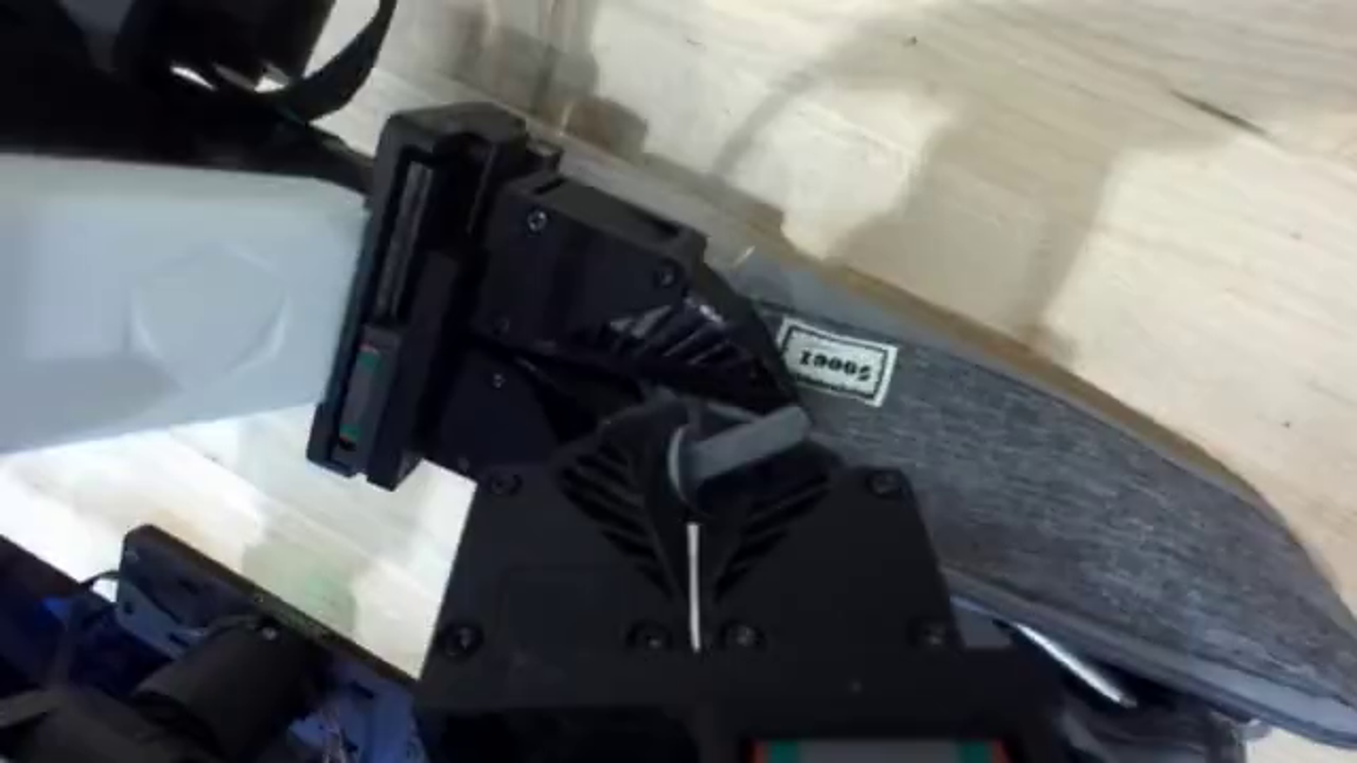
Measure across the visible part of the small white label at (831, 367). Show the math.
True span ≈ 1.8 cm
Edge pixels: (825, 389), (840, 336)
Apparent span = √((840 - 825)² + (389 - 336)²) = 55 px
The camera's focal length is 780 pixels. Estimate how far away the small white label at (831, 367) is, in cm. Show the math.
Depth = focal length × true span / apparent span = 780 × 1.8 / 55 = 25.5 cm
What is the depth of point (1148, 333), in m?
0.258
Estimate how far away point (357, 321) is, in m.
0.193
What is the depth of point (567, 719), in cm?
9.8
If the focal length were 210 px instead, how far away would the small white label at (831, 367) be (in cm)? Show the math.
Depth = focal length × true span / apparent span = 210 × 1.8 / 55 = 6.9 cm
